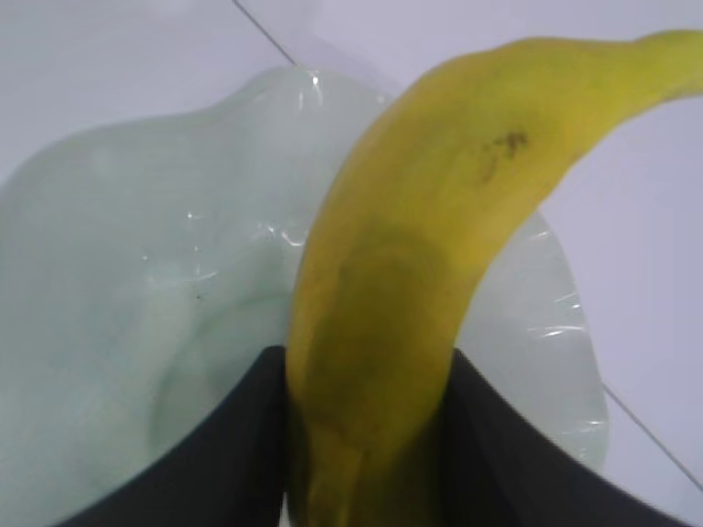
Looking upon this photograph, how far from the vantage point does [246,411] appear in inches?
3.53

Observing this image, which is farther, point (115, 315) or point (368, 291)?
point (115, 315)

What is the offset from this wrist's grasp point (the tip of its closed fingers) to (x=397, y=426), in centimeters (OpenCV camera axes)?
(0.5, -0.1, -2.9)

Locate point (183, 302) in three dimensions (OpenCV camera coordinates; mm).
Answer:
(-56, 19, 179)

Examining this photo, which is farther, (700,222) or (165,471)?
(700,222)

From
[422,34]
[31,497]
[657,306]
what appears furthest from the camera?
[657,306]

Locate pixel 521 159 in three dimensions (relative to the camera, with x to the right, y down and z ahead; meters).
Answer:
(0.029, -0.015, 0.093)

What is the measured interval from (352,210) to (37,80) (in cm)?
12.6

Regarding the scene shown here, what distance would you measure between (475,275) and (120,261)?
0.397 feet

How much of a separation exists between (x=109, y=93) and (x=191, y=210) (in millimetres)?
45

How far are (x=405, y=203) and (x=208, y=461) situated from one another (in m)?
0.049

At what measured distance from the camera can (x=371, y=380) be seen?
9.0cm

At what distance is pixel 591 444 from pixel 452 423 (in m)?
0.150

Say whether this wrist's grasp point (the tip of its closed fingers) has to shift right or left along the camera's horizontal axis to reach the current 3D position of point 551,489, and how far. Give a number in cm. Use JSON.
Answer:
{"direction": "right", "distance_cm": 2.3}

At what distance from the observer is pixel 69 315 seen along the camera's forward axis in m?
0.163

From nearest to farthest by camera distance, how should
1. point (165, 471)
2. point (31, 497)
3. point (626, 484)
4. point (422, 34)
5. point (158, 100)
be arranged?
point (165, 471) → point (31, 497) → point (158, 100) → point (422, 34) → point (626, 484)

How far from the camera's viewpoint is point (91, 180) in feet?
0.556

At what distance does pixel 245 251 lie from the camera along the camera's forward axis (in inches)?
7.33

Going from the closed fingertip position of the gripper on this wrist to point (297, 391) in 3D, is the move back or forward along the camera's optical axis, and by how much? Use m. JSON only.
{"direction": "back", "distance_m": 0.026}

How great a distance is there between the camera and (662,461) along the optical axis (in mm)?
324

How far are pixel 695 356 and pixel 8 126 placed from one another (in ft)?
1.302

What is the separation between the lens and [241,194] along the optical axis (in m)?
0.180

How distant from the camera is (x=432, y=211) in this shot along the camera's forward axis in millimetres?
91

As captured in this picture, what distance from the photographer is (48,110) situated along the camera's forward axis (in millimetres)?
165

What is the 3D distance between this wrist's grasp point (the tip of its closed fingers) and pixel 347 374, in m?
0.032

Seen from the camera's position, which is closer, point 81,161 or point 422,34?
point 81,161

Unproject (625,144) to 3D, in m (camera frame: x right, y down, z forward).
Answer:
(0.171, -0.064, 0.340)
